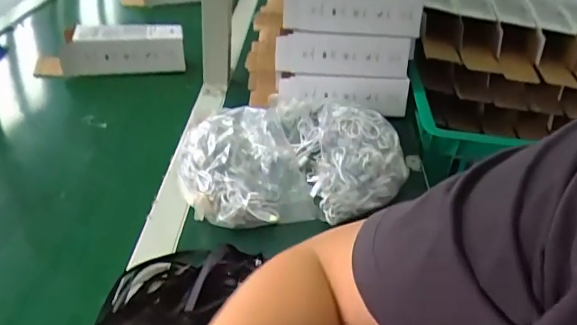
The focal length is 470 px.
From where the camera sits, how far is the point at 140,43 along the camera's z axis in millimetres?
769

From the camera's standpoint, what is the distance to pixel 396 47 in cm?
69.3

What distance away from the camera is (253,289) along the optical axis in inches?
12.20

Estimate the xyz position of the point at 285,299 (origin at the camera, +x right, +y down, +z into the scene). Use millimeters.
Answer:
(-2, 89, 307)

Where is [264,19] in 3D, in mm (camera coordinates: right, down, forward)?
(-40, -236, 773)

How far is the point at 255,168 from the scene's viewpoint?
57.9 cm

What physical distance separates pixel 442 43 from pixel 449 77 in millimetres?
66

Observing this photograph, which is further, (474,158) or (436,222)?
(474,158)

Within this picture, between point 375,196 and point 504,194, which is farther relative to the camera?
point 375,196

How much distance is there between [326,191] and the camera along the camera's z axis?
55.4 cm

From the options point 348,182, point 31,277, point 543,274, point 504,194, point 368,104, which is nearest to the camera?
point 543,274

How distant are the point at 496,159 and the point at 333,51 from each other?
476mm

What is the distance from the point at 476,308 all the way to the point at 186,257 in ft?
1.031

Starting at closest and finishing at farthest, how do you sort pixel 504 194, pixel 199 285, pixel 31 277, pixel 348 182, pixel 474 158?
pixel 504 194
pixel 199 285
pixel 348 182
pixel 474 158
pixel 31 277

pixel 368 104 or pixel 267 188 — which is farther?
pixel 368 104

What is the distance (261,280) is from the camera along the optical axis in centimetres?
31.9

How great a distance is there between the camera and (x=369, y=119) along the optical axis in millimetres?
592

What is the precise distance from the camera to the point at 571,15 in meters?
0.755

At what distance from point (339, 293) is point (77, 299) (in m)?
0.867

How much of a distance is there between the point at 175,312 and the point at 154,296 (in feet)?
0.110

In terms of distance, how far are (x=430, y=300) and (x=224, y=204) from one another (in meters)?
0.293

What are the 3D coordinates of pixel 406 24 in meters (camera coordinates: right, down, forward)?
(0.158, -0.185, 0.627)

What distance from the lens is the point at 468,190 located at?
0.254 meters
